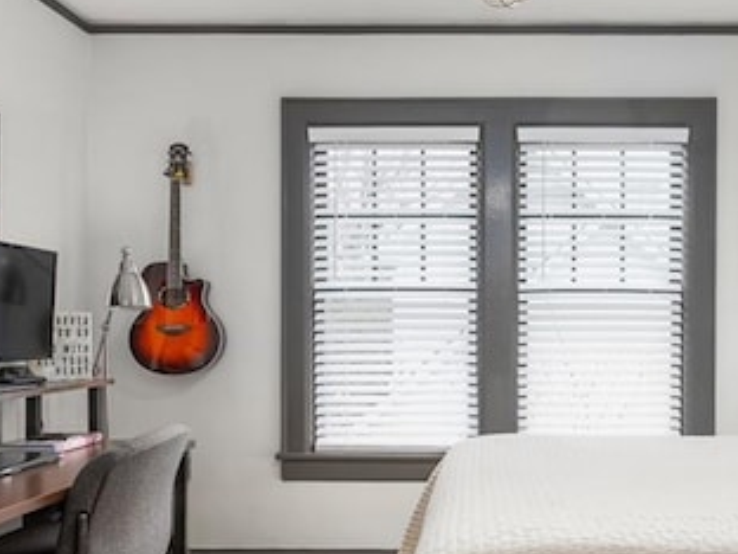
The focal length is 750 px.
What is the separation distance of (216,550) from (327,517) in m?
0.53

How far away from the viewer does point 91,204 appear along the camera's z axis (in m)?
3.69

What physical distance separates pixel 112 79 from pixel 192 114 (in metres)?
0.40

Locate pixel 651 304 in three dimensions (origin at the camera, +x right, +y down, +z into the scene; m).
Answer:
(1.29, 0.12, 3.27)

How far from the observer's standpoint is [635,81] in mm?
3315

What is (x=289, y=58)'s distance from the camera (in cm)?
359

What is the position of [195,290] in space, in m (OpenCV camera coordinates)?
(-0.74, 0.07, 3.49)

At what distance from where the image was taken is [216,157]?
3.61m

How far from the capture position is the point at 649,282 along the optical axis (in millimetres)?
3278

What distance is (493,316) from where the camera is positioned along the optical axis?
3.35 meters

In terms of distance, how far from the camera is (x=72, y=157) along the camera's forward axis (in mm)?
3605

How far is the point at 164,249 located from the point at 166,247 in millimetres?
17

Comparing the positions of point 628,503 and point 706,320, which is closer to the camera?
point 628,503

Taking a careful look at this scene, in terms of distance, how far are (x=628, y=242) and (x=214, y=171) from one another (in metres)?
1.89

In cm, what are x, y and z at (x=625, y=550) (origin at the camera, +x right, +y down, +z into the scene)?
(44, 47, 120)

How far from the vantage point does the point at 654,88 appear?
3300 mm

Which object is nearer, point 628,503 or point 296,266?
point 628,503

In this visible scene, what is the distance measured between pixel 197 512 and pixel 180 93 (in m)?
1.89

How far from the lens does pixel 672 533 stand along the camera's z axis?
127 cm

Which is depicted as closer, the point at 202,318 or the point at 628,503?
the point at 628,503

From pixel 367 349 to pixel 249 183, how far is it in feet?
2.98
